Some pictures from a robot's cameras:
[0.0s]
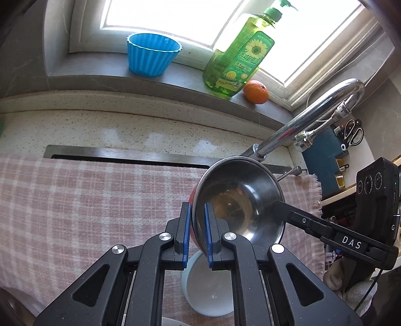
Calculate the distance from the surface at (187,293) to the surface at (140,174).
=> 18.5 cm
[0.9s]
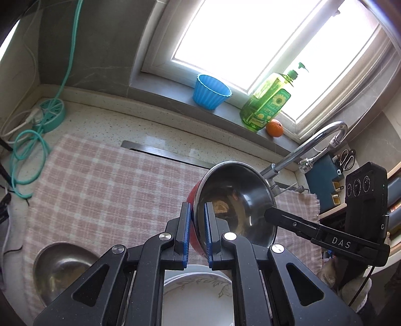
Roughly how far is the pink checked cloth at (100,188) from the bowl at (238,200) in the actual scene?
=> 24.0 cm
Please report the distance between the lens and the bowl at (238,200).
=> 18.1 cm
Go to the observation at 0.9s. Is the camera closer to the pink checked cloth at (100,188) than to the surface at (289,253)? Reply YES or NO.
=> NO
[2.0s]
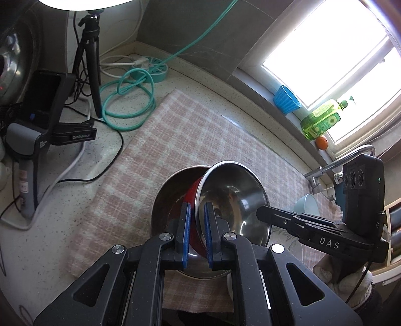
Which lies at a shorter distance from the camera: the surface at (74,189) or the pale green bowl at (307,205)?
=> the surface at (74,189)
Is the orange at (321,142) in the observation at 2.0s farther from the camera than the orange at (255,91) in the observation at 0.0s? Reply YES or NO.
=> YES
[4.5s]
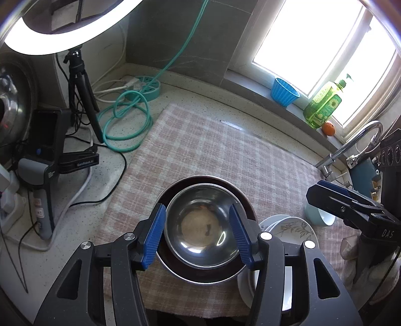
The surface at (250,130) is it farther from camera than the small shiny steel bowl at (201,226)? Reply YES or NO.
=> YES
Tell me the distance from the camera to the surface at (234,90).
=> 46.1 cm
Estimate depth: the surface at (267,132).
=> 49.0 cm
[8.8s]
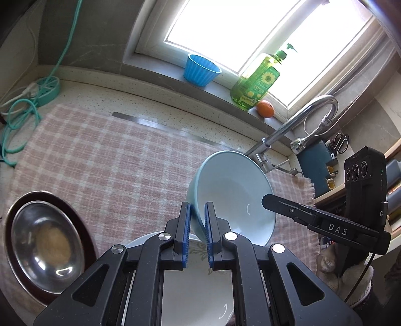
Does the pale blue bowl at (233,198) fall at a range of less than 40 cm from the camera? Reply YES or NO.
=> YES
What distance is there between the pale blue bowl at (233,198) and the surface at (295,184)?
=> 50.4 cm
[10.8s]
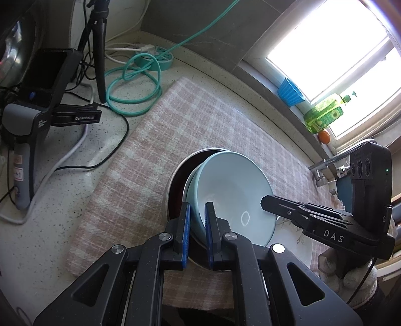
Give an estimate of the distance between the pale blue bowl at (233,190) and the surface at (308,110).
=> 64.5 cm
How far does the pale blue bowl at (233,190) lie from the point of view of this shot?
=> 17.9 cm
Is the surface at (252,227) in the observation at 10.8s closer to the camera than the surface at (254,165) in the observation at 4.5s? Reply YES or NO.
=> YES
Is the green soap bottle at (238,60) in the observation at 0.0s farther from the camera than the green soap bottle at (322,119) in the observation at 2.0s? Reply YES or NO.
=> NO
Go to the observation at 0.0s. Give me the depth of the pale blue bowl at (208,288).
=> 18.9 cm
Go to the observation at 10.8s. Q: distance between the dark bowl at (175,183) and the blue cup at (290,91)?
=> 52.0 cm
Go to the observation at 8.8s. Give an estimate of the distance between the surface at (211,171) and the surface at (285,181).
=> 46.2 cm
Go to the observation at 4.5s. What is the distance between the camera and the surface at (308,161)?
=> 49.2 cm
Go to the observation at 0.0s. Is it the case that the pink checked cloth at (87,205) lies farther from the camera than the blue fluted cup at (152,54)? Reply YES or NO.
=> NO
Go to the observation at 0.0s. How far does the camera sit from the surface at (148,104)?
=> 29.4 cm
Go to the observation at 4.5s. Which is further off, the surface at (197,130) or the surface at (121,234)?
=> the surface at (197,130)
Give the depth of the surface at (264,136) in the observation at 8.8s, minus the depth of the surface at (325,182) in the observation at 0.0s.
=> 15.6 cm
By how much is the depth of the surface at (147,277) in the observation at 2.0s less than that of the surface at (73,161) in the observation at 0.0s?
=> 14.2 cm
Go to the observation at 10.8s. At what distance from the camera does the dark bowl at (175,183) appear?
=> 14.4 cm
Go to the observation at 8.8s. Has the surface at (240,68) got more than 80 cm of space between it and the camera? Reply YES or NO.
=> NO
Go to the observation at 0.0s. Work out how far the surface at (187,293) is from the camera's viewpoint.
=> 12.9 cm
